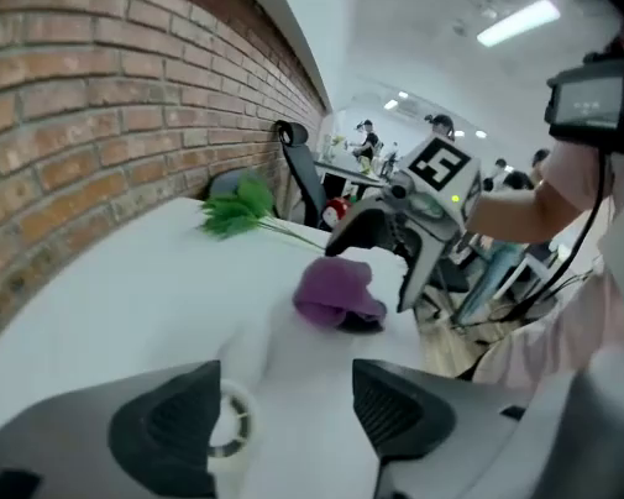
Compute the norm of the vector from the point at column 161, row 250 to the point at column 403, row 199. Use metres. 0.373 m
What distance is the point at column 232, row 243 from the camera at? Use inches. 12.7 in
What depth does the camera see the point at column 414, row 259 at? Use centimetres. 19.4 cm
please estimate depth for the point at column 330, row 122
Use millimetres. 2487 mm
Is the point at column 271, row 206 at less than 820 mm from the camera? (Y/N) Y
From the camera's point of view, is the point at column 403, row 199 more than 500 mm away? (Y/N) N
